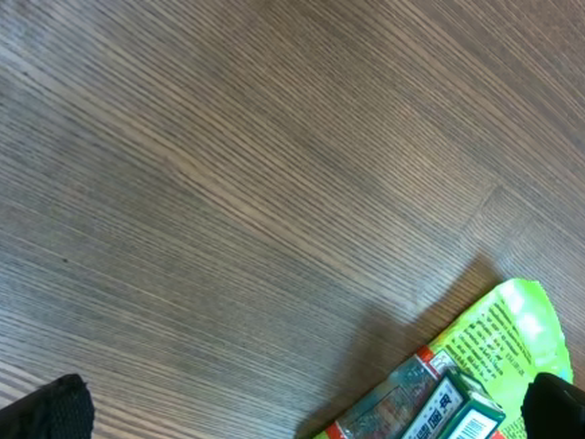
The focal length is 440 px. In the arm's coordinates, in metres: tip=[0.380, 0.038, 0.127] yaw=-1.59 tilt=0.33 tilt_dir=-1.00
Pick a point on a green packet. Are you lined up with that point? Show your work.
Green packet: at (502, 341)
Where the gripper would land: (234, 236)
Error right in the picture ≈ 0.159 m
Error up in the picture ≈ -0.073 m
Picture right, in the arm's axes = (cos(yaw), sin(yaw)) = (cos(-1.59), sin(-1.59)) = (-0.019, -1.000)
Picture up, in the arm's axes = (-sin(yaw), cos(yaw)) = (1.000, -0.019)
Move = error right × picture right + error up × picture up = 0.159 × (-0.019, -1.000) + (-0.073) × (1.000, -0.019) = (-0.076, -0.158) m
New position = tip + move = (0.380, 0.038) + (-0.076, -0.158) = (0.304, -0.120) m
Distance to move = √((-0.076)² + (-0.158)²) = 0.175 m
Lined up (within 0.02 m)? 0.175 ≥ 0.02, so no
